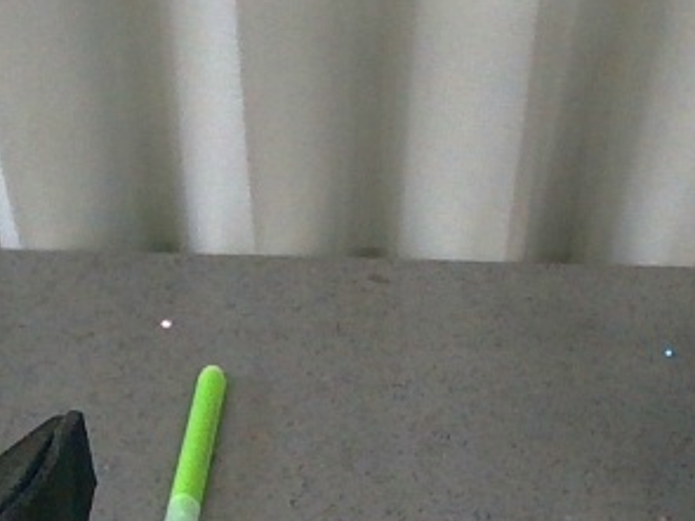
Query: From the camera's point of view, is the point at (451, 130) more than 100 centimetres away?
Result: no
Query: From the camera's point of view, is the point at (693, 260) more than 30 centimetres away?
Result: yes
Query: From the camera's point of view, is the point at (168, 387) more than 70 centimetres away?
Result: no
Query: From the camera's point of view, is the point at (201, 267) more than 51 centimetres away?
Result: yes
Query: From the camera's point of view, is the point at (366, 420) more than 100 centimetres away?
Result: no
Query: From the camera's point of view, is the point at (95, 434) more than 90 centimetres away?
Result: no
